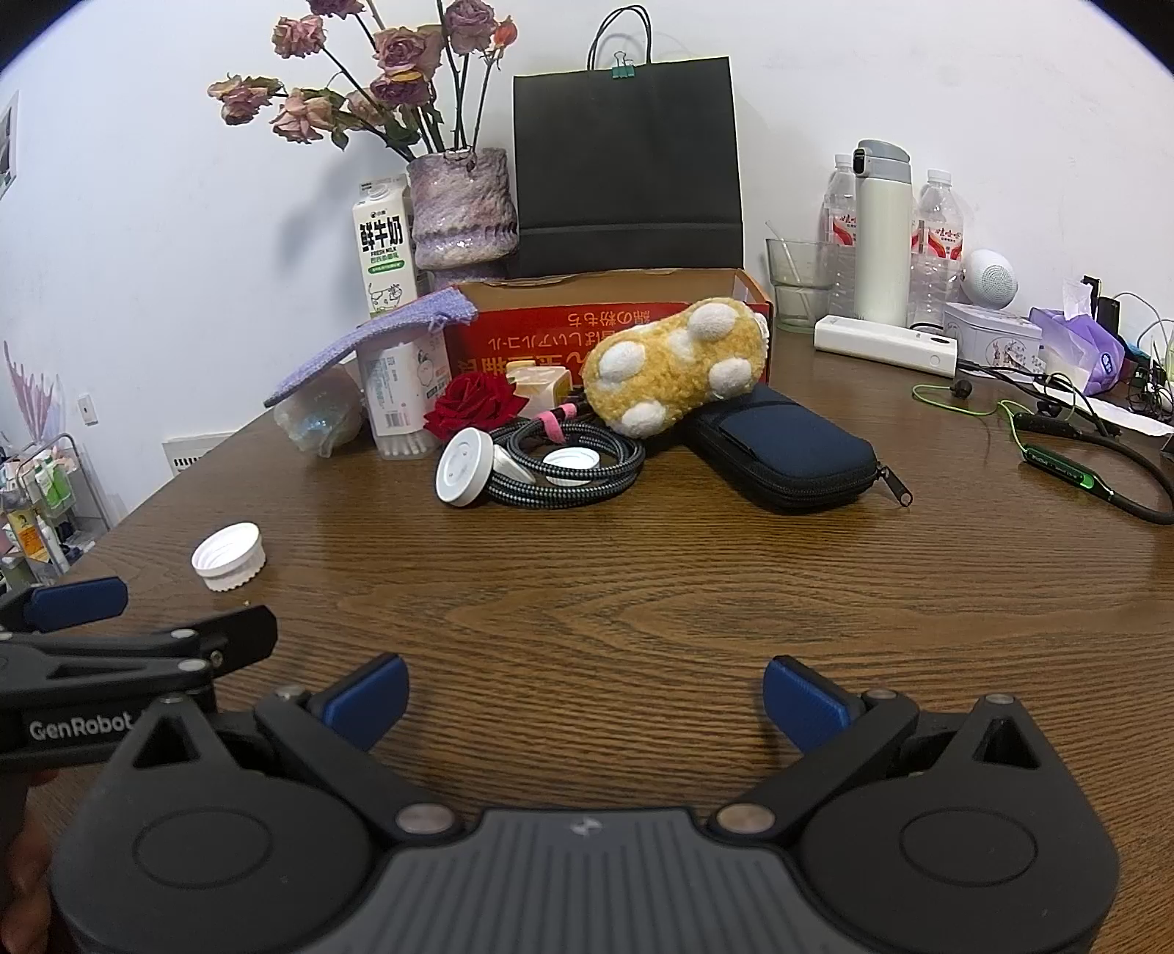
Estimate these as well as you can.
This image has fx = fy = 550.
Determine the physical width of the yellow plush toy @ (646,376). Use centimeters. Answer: 5.1 cm.
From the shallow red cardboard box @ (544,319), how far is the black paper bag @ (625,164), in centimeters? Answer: 29.0 cm.
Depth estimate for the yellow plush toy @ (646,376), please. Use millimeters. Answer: 274 mm.
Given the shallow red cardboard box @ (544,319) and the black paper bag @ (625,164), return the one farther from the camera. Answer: The black paper bag.
